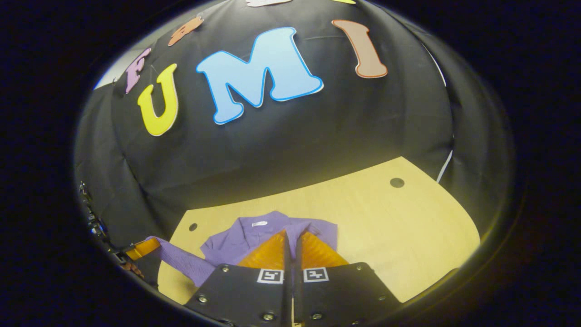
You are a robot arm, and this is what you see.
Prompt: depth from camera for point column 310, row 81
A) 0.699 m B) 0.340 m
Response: B) 0.340 m

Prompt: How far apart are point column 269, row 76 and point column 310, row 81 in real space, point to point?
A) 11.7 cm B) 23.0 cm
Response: A) 11.7 cm

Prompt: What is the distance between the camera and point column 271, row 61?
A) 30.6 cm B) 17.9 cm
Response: A) 30.6 cm

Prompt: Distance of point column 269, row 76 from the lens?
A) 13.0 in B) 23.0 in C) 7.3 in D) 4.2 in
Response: A) 13.0 in

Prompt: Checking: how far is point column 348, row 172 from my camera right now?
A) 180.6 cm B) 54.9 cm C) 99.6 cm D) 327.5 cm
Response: B) 54.9 cm

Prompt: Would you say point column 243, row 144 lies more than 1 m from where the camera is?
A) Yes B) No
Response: B) No

